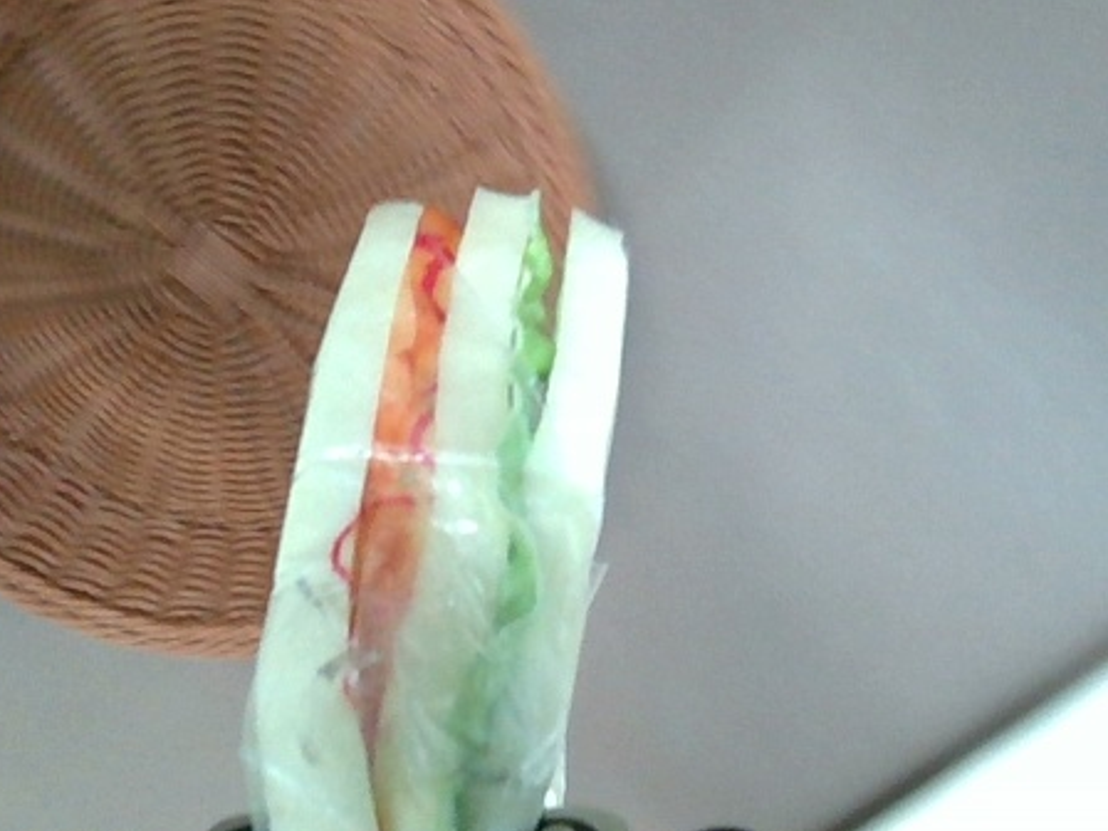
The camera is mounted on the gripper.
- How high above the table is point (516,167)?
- 2.8 cm
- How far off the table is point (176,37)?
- 1.6 cm
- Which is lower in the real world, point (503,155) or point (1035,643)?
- point (1035,643)
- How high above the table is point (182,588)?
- 4.1 cm
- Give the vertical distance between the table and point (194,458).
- 1.6 cm
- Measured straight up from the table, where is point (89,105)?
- 1.7 cm
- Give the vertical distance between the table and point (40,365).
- 2.0 cm
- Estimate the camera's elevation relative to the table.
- 38.8 cm
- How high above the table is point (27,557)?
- 5.2 cm
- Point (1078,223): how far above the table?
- 0.0 cm
